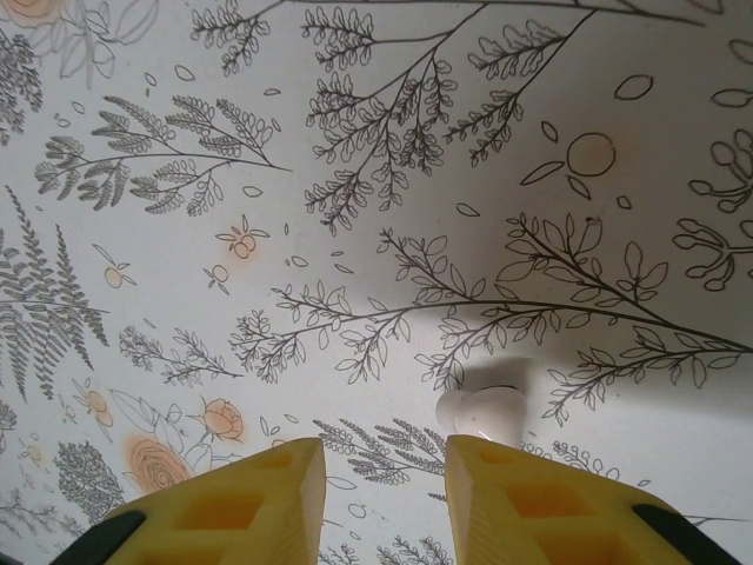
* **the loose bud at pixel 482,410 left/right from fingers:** Right 2.4 centimetres
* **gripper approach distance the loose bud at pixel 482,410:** 1.7 centimetres
